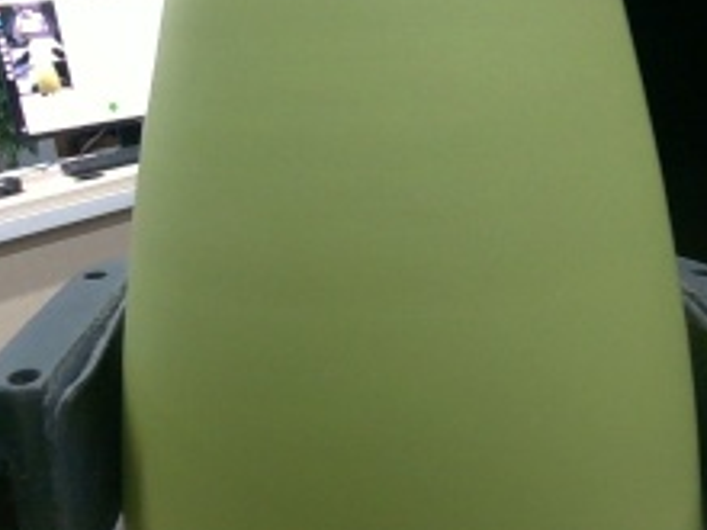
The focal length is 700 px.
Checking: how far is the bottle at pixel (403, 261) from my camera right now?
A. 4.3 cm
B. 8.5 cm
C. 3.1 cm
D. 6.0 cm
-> D
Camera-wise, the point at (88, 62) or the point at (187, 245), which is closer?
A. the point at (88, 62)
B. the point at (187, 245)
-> B
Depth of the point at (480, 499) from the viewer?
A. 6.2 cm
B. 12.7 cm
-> A
